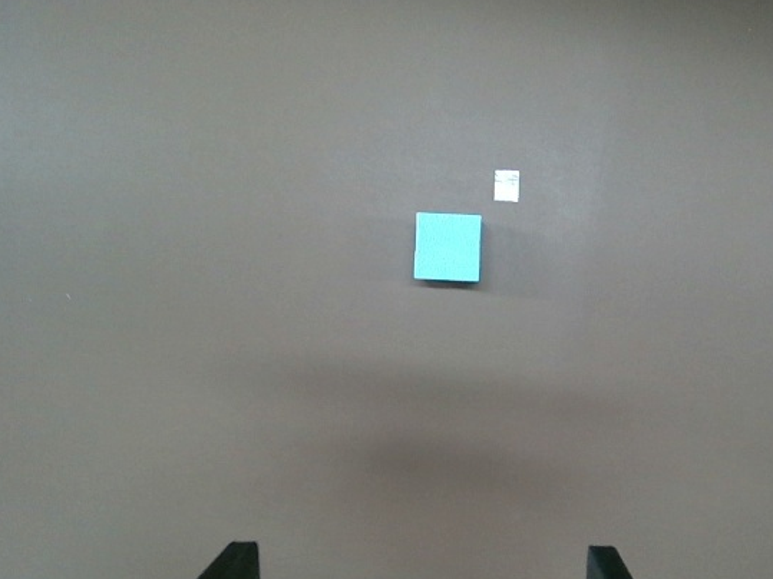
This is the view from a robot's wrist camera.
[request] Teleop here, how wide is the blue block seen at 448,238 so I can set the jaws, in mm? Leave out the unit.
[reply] 60
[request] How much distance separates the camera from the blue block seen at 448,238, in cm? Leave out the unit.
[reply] 52.7
